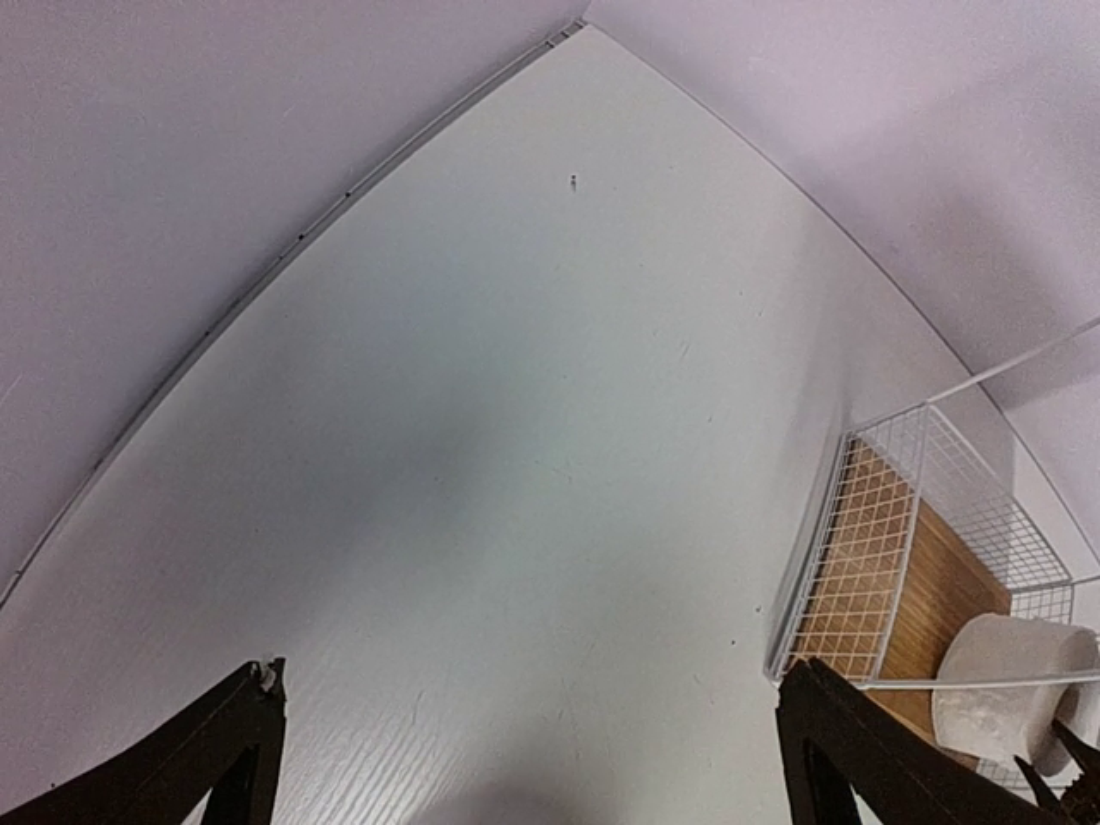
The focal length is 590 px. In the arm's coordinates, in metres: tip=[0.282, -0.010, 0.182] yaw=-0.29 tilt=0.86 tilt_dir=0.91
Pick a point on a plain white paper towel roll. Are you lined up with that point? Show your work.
Plain white paper towel roll: pixel (965, 721)
Spot straight below the gripper: (380, 639)
Offset right in the picture ≈ 0.407 m
Offset up in the picture ≈ -0.101 m
Picture right, in the arm's axes = (cos(yaw), sin(yaw)) = (cos(-0.29), sin(-0.29)) = (0.958, -0.286)
Picture up, in the arm's axes = (-sin(yaw), cos(yaw)) = (0.286, 0.958)
Move = offset right × picture right + offset up × picture up = 0.407 × (0.958, -0.286) + (-0.101) × (0.286, 0.958) = (0.361, -0.213) m
Goal = tip + move = (0.282, -0.010) + (0.361, -0.213) = (0.643, -0.223) m
Length of the move = √(0.361² + (-0.213)²) = 0.419 m
Lined up (within 0.02 m)? 0.419 ≥ 0.02, so no
